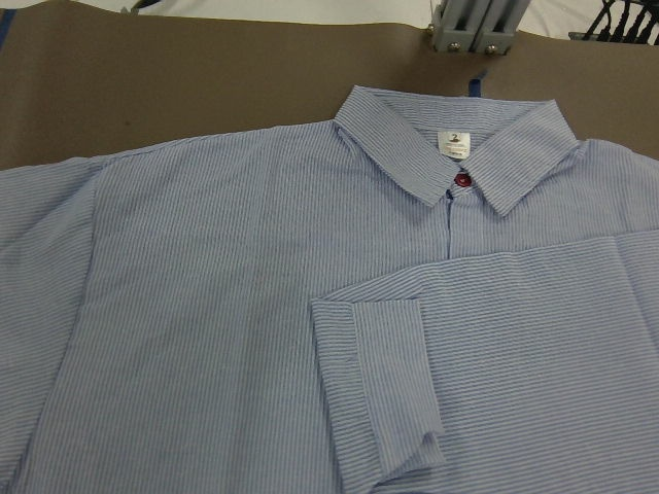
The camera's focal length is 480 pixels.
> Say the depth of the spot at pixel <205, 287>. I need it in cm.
31.6
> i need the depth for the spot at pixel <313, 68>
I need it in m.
0.400
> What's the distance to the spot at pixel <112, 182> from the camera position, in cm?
34.2
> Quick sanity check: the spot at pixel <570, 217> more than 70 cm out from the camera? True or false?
False
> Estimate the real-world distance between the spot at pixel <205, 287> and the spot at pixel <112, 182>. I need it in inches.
4.2
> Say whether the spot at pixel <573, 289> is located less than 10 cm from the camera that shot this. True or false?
False
